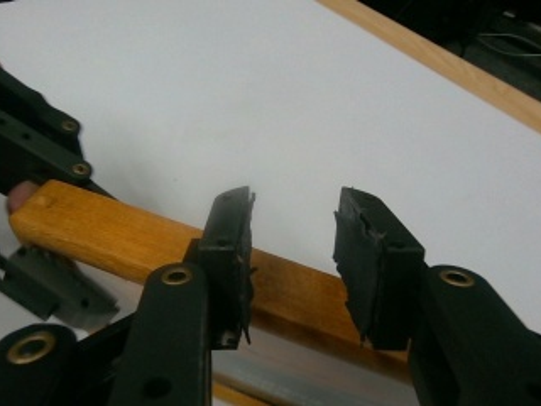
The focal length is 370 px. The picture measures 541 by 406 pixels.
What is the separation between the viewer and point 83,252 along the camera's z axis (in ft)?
0.392

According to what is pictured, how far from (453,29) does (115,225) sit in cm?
180.6

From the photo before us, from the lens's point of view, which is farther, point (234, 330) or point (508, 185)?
point (508, 185)

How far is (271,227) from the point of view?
0.880ft

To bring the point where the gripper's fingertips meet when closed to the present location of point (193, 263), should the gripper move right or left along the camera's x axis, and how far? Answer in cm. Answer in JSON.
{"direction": "left", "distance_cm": 2.2}

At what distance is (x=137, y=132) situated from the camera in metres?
0.317

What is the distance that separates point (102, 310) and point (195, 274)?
0.073m

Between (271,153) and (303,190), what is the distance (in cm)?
4.7

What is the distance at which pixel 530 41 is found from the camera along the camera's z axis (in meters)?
1.750

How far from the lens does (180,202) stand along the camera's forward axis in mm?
275

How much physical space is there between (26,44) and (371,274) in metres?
0.459

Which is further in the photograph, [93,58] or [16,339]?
[93,58]

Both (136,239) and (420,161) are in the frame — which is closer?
(136,239)

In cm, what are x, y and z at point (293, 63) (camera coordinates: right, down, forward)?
(2.5, -15.3, 40.4)

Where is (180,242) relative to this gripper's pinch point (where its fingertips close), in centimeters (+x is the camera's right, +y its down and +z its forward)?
(-3.1, 0.5, -0.8)

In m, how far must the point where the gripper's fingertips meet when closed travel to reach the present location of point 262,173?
0.190

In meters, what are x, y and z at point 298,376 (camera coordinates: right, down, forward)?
(0.007, 0.046, 0.098)

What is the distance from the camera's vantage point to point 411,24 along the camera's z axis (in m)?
1.440

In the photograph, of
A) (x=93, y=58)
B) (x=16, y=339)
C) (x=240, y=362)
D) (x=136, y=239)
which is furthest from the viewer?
(x=93, y=58)

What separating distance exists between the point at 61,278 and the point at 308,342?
0.087 meters

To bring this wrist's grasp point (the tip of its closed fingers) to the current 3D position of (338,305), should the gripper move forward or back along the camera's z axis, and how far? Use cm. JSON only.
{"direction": "back", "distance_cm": 1.8}

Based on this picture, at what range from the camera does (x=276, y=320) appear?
9.0 centimetres

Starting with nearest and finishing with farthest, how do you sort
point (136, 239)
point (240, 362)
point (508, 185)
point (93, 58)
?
point (240, 362)
point (136, 239)
point (508, 185)
point (93, 58)

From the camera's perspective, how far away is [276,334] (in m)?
0.092

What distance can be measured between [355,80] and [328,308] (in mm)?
347

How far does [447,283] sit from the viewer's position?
0.225ft

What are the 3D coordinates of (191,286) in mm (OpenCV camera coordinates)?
(-15, 15, 67)
